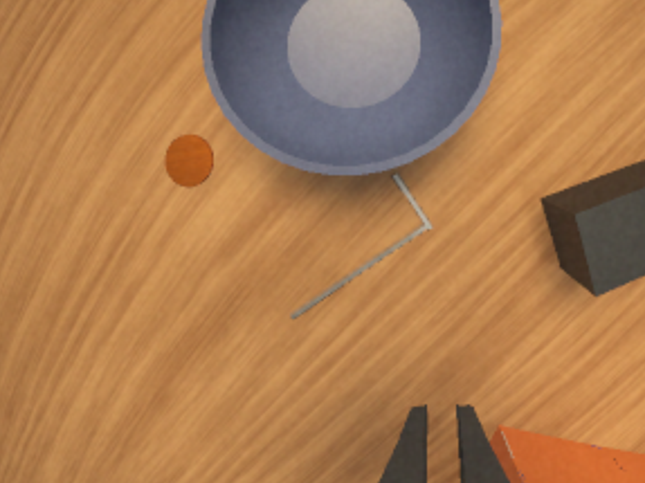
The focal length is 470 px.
- the spot at pixel <380, 165> camera depth: 145 mm
- the hex key at <378, 257> observed depth: 186 mm
- true distance the hex key at <378, 257> to the block at <634, 221>: 99 mm
- distance the coin at <189, 160> to the bowl at <351, 34>: 79 mm
- the coin at <189, 160> depth from viewpoint: 186 mm
- viewer distance to the bowl at <351, 34>: 166 mm
